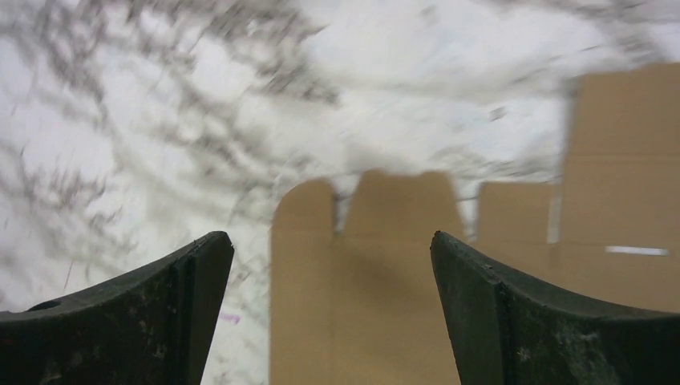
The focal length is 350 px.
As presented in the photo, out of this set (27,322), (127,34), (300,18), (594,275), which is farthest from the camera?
(127,34)

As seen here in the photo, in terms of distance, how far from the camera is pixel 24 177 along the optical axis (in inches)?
12.31

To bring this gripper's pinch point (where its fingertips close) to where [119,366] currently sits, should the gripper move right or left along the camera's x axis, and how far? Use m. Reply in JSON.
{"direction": "left", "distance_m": 0.044}

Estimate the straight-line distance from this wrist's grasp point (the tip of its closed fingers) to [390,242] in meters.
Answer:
0.10

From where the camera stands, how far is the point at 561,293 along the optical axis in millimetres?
80

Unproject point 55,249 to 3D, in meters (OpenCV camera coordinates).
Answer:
(-0.257, 0.050, 0.309)

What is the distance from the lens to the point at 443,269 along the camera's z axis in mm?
132

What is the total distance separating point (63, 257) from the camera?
30.7 cm

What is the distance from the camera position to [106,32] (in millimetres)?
285

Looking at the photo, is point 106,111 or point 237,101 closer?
point 237,101

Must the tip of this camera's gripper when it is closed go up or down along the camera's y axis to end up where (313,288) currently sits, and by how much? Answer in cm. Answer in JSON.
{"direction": "down", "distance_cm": 5.0}

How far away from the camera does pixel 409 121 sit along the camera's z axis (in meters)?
0.23

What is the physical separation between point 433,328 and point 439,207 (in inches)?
3.28

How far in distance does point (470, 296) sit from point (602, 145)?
0.562 ft

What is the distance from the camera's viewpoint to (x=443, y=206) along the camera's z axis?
232 millimetres

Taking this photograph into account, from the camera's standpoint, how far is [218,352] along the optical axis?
27.6 cm

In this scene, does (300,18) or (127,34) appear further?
(127,34)

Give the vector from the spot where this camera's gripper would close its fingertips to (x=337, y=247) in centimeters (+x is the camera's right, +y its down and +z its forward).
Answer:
(0.2, 1.9, 10.0)

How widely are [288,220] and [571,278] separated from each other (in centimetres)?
19.1

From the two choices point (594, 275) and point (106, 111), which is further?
point (106, 111)

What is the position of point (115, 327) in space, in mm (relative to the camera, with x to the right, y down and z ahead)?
(-49, 29, 74)

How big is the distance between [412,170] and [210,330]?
160 millimetres

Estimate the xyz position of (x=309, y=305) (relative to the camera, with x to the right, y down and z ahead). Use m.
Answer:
(-0.024, 0.082, 0.256)

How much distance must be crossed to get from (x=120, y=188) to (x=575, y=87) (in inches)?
13.51

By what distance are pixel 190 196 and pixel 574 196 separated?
10.68 inches

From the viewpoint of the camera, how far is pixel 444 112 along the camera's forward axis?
9.03 inches

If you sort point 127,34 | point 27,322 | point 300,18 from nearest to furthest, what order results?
point 27,322, point 300,18, point 127,34
